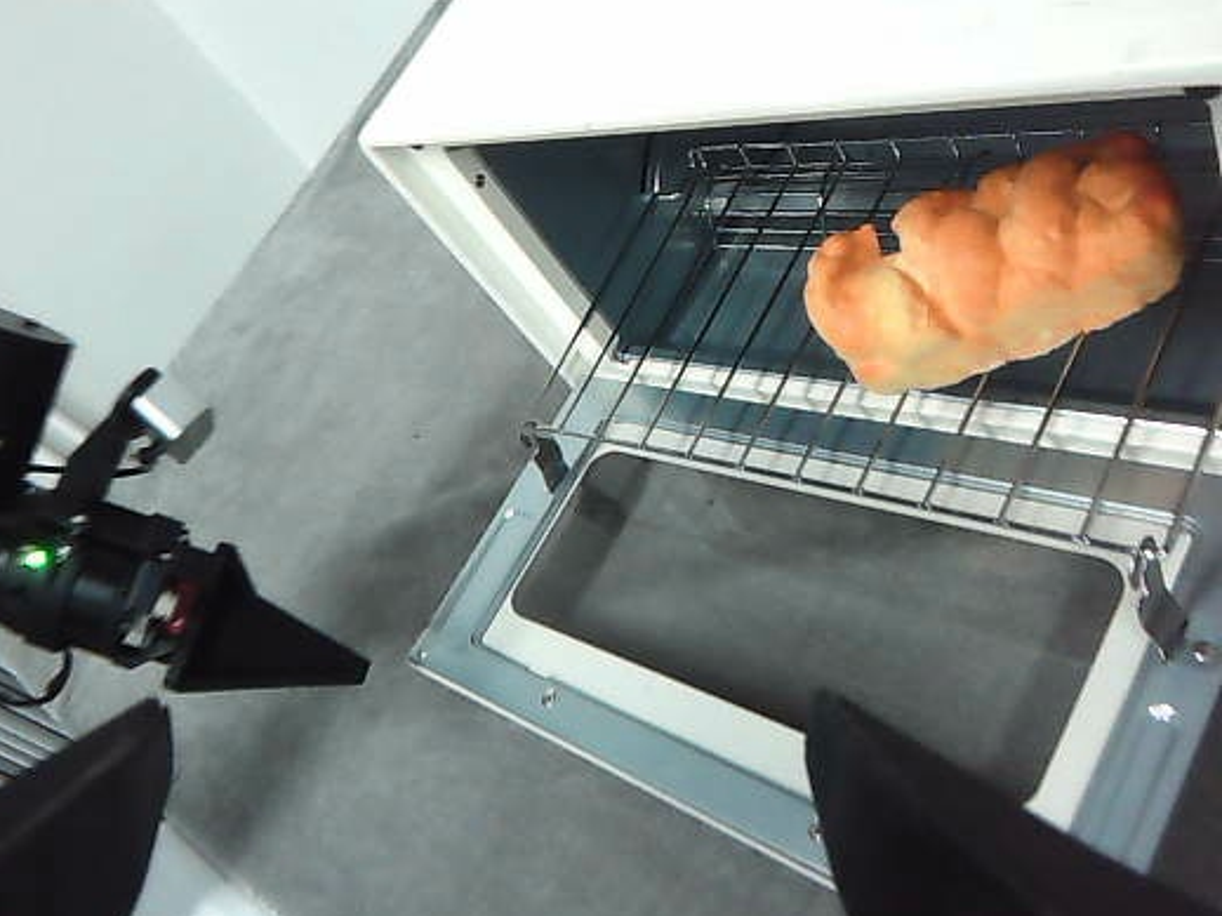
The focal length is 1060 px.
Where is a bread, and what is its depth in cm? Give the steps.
Position in the image: (999, 260)
Endpoints: (969, 188), (1027, 358)
Apparent size = √((1027 − 969)² + (358 − 188)²) = 180 px
Physical size ≈ 5.4 cm
Depth = focal length × physical size / apparent size = 1060 × 5.4 / 180 = 31.8 cm
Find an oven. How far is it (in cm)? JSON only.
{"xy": [848, 8], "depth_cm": 27.7}
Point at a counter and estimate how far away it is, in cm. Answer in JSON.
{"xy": [304, 855], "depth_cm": 50.6}
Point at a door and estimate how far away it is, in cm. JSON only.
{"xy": [775, 618], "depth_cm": 43.2}
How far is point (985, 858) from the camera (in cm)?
8.4
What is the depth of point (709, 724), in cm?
41.7
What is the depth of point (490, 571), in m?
0.52
